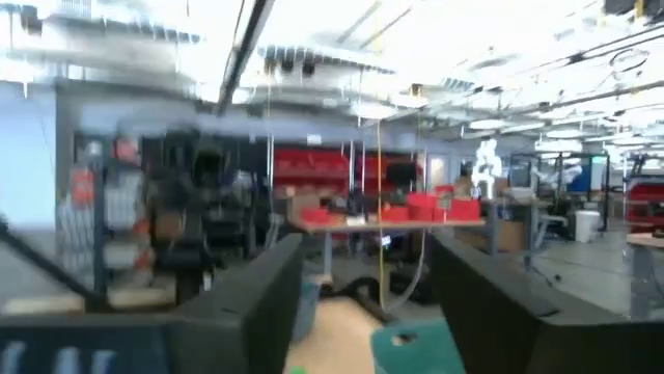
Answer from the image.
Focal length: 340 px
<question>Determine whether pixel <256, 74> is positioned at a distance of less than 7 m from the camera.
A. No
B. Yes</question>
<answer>B</answer>
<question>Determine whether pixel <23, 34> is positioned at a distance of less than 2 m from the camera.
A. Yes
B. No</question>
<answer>B</answer>
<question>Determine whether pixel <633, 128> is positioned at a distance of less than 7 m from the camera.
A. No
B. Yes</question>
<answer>B</answer>
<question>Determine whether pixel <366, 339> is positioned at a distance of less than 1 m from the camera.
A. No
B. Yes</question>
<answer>B</answer>
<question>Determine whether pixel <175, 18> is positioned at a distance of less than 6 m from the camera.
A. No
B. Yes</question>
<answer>B</answer>
